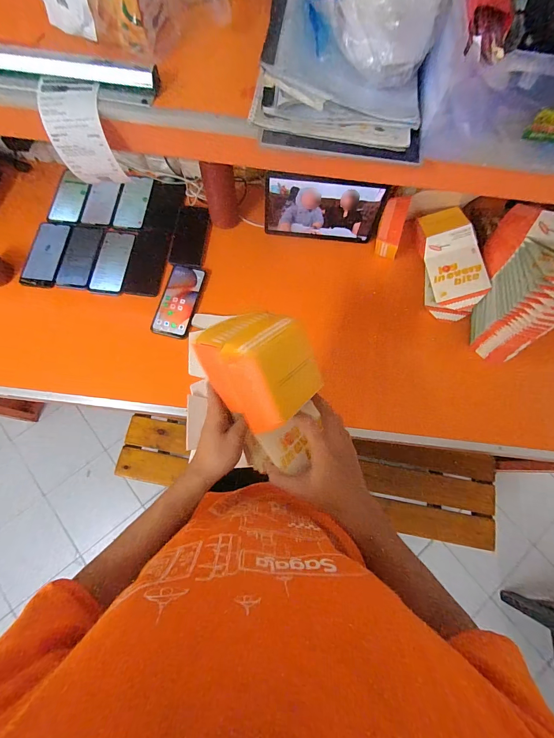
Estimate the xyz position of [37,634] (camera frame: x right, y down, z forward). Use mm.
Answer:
(-206, 228, 281)

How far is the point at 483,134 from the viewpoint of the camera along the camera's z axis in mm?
391

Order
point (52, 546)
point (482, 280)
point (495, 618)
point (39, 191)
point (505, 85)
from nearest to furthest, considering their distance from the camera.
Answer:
point (505, 85) → point (482, 280) → point (39, 191) → point (495, 618) → point (52, 546)

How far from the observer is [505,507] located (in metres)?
1.277

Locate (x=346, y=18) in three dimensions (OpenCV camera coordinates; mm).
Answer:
(78, -393, 367)

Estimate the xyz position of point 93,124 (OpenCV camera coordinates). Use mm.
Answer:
(-244, -326, 435)

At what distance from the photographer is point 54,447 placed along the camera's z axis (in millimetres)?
1364

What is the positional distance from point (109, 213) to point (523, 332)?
2.980ft

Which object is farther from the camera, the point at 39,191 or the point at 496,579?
the point at 496,579

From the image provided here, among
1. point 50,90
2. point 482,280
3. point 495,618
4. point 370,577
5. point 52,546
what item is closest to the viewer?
point 370,577

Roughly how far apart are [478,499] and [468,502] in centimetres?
3.0

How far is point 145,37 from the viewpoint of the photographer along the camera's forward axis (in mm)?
433

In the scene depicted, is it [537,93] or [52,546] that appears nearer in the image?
[537,93]

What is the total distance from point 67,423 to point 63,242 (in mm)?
928

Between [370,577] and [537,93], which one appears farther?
[537,93]

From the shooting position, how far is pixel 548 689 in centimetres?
107.7

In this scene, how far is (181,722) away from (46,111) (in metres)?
0.633

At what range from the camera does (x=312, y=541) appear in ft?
1.160

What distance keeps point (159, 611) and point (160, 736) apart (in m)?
0.073

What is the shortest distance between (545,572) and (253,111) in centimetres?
172.5

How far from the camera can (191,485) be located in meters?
0.406

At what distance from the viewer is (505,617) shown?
1.174 m

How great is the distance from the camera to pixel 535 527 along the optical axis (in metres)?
1.266
